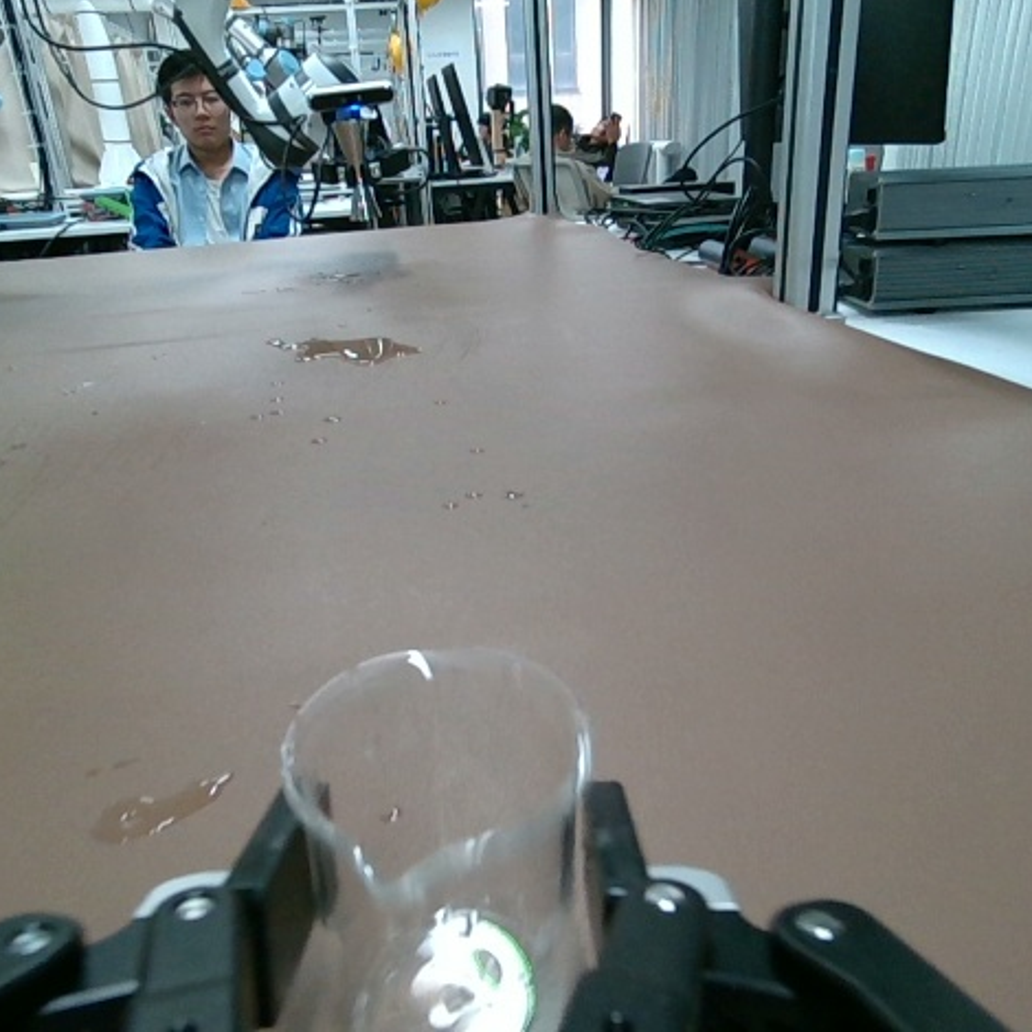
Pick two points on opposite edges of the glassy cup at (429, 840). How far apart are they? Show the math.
True span ≈ 4.3 cm
Edges: (310, 840), (574, 840)
Span in the image = 574 − 310 = 264 px
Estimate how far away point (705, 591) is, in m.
0.318
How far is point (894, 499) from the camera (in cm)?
38.4
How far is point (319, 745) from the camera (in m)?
0.151
